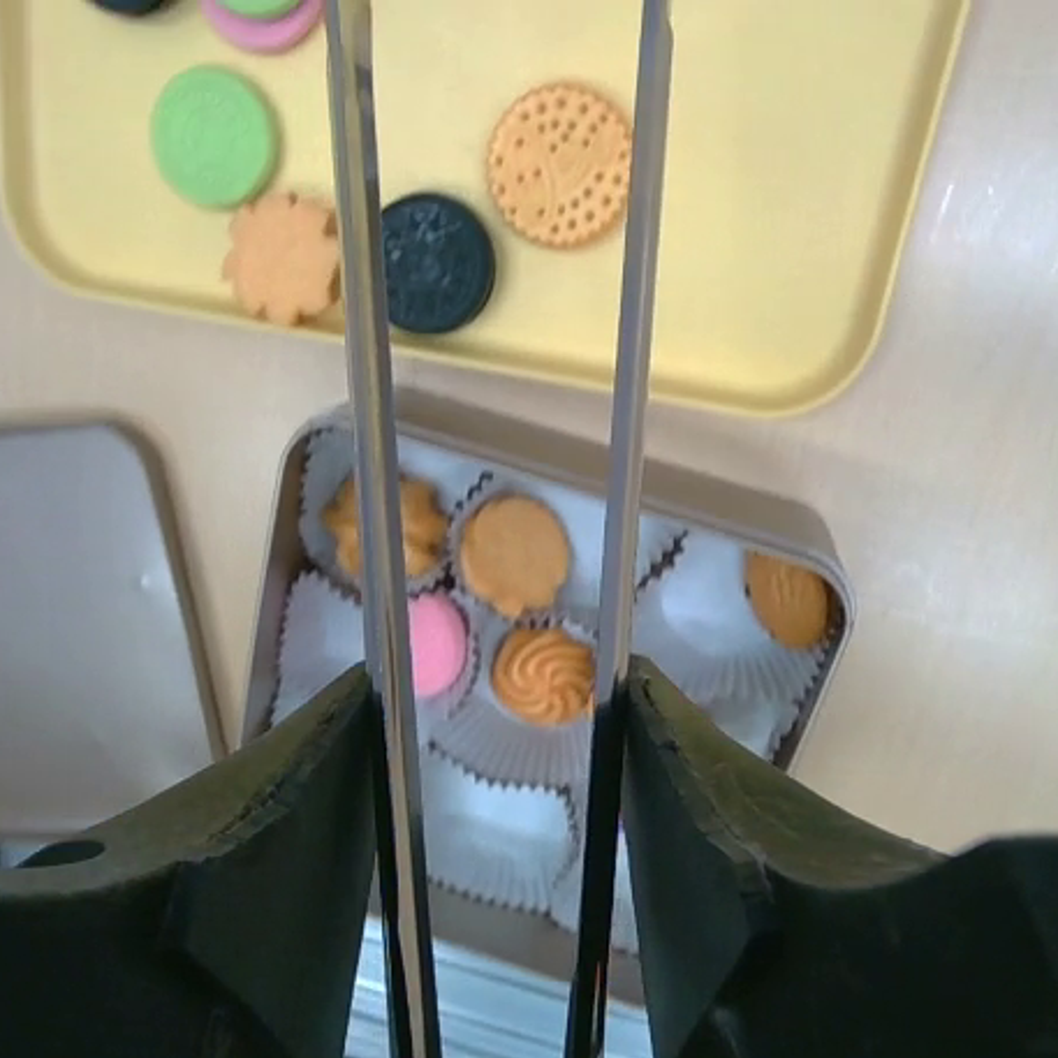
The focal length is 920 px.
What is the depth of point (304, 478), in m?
0.316
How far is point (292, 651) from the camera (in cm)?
34.8
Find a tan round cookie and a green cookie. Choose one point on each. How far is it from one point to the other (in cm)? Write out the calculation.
Tan round cookie: at (563, 140), depth ≈ 28.5 cm
Green cookie: at (214, 133), depth ≈ 30.8 cm
Offset across the image ≈ 11.9 cm
Depth offset = 30.8 - 28.5 = 2.3 cm
Total distance = √(offset across the image² + depth offset²) = √(11.9² + 2.3²) = 12.1 cm
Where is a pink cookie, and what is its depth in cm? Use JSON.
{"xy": [434, 623], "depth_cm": 33.6}
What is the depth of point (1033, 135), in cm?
27.2
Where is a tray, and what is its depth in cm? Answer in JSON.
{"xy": [804, 105], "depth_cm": 27.9}
